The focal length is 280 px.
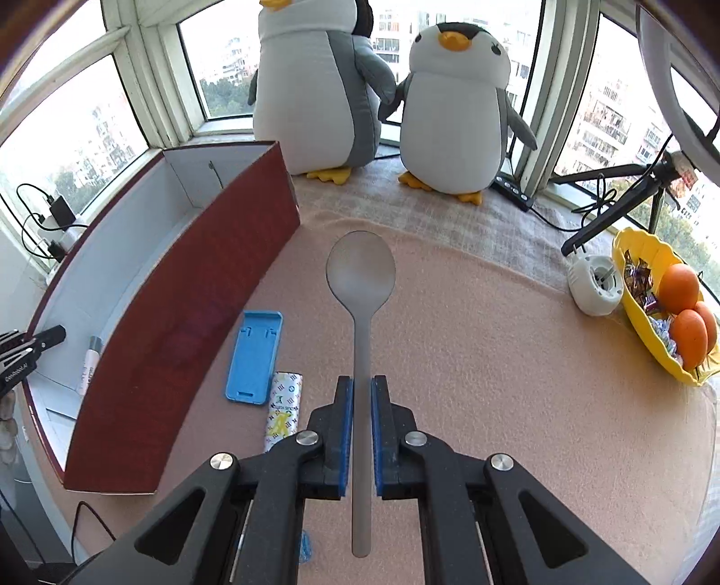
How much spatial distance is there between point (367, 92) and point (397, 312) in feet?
0.854

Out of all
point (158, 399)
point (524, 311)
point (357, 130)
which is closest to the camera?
point (158, 399)

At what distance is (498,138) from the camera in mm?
223

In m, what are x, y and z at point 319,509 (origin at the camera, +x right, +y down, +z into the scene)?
(-0.030, 0.138, 0.157)

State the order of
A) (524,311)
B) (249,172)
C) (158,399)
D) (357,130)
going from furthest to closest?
1. (357,130)
2. (524,311)
3. (249,172)
4. (158,399)

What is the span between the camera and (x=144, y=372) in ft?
0.457

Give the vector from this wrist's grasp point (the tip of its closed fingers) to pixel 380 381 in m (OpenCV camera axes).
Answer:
(0.007, -0.007, -0.014)

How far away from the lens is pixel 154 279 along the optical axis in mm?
134

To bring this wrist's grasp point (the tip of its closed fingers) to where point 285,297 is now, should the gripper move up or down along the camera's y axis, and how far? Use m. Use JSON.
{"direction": "up", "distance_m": 0.049}

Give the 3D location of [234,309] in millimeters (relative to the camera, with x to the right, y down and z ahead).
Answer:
(-110, -2, 224)

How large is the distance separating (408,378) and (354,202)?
207 mm

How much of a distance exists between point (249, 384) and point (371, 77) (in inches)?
13.17

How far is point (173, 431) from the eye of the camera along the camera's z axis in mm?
174

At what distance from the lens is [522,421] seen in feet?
0.590

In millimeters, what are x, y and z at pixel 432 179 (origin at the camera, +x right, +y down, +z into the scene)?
(82, -155, 291)

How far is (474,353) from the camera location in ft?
0.691

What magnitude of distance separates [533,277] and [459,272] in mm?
85

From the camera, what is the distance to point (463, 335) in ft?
0.716

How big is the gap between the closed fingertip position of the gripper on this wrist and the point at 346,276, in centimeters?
5.9

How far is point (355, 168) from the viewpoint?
1.119ft

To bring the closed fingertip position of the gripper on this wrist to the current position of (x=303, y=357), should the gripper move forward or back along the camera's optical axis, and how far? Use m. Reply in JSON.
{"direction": "forward", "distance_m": 0.085}

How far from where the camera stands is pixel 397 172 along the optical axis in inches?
13.18

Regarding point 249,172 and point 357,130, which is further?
point 357,130

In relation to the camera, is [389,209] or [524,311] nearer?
[524,311]

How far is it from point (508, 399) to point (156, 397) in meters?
0.267

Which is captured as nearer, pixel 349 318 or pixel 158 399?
pixel 158 399

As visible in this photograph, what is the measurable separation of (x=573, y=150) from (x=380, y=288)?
373 mm
